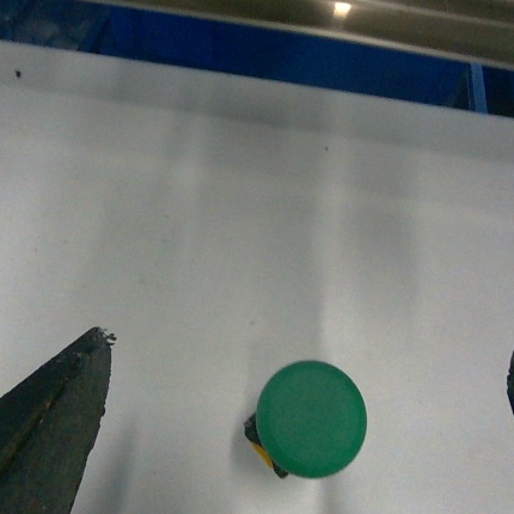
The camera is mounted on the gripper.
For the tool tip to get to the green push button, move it 0.7 cm right, 6.2 cm down and 3.1 cm forward.
